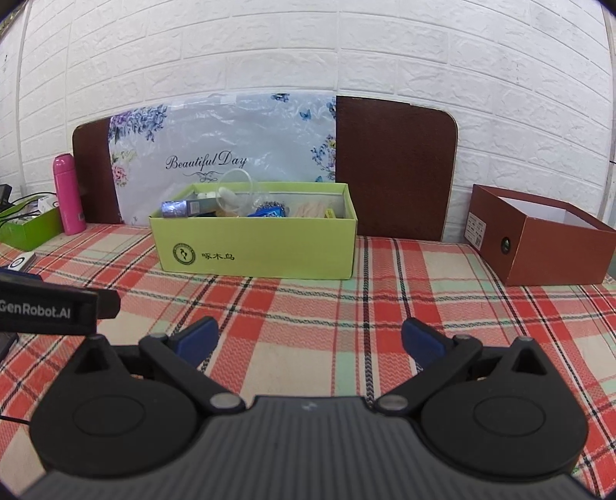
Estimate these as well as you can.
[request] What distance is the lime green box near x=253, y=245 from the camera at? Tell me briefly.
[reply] The depth is 14.0 inches.
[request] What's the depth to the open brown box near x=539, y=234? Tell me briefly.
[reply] Maybe 11.9 inches.
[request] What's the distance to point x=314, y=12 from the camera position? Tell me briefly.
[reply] The camera is 14.5 inches from point x=314, y=12.
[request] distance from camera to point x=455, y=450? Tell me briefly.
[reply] The depth is 1.5 inches.
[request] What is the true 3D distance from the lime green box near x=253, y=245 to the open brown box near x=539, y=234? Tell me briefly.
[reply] That's roughly 15.5 inches.
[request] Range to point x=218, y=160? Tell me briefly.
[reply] About 19.0 inches.
